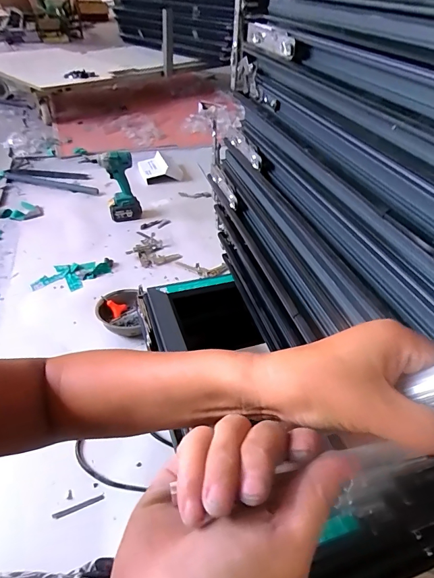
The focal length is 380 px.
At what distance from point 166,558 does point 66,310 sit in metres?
1.111

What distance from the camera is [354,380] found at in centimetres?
19.9

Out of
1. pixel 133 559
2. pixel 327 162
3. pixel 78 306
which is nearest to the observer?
pixel 133 559

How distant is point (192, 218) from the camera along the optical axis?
5.233 feet

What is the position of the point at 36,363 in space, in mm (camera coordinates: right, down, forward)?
(-158, 66, 326)

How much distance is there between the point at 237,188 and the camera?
603 mm

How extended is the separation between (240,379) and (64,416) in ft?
0.647

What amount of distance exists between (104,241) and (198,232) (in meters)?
0.358

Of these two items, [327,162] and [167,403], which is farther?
[327,162]

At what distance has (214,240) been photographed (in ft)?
4.796

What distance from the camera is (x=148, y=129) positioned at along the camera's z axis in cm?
234.7

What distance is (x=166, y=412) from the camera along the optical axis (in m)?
0.265

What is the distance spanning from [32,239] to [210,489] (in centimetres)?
151.2

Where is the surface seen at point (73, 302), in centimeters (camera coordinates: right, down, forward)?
(-45.8, 4.5, 120.0)

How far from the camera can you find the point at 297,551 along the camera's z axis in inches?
6.08

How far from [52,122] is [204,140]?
1035 millimetres

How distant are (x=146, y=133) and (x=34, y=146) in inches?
24.96

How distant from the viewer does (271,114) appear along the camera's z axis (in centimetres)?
50.7

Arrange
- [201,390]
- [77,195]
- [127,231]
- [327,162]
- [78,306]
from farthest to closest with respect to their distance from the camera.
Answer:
[77,195], [127,231], [78,306], [327,162], [201,390]

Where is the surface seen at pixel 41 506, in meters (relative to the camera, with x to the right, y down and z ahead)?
(-0.340, 0.421, 0.700)

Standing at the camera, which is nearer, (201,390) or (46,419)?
(201,390)

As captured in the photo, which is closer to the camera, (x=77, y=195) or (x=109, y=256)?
(x=109, y=256)

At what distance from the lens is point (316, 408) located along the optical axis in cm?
20.1
